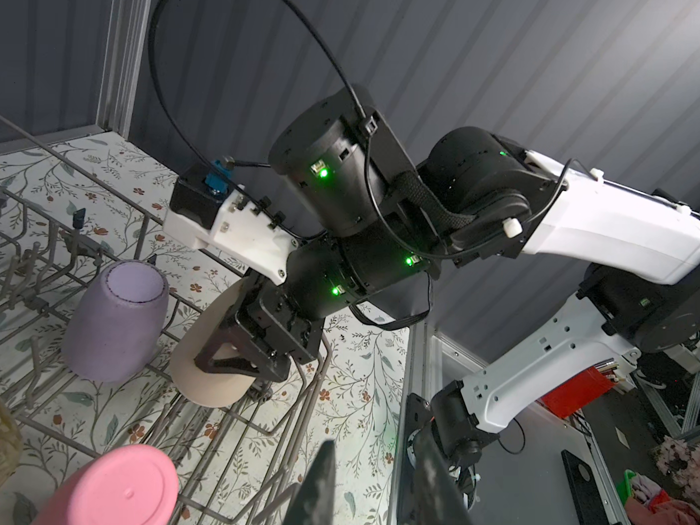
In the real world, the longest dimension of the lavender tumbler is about 5 inches.
